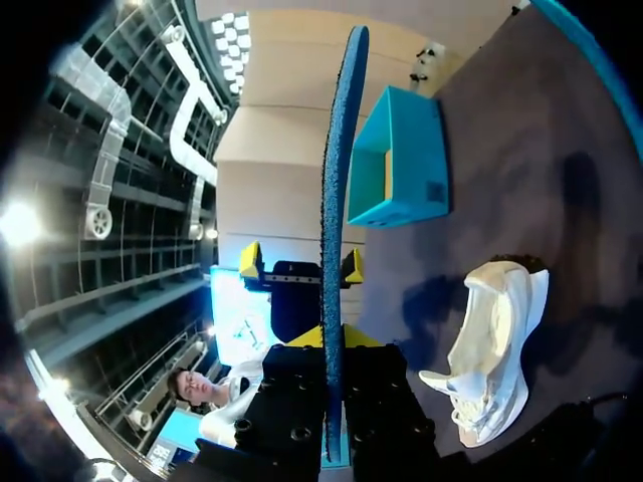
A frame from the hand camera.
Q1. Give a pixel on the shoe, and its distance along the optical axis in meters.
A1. (492, 342), 0.2 meters

